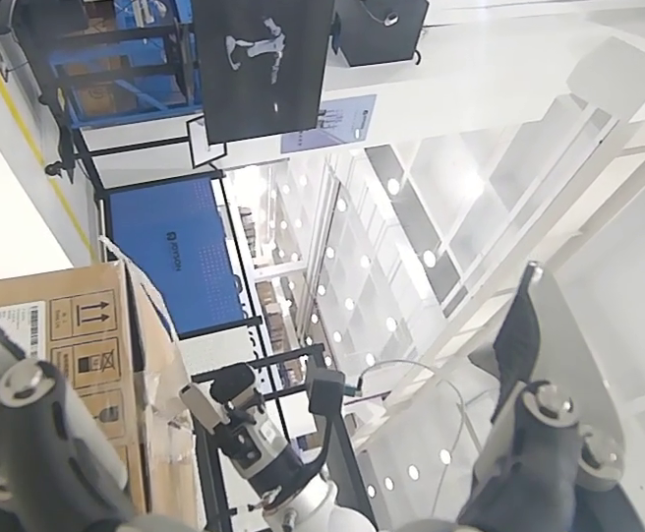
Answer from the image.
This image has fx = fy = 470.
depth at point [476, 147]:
5.32 meters
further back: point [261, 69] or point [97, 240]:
point [97, 240]
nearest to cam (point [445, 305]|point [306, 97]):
point [306, 97]
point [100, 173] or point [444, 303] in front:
point [100, 173]
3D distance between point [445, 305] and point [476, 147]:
1.92 meters
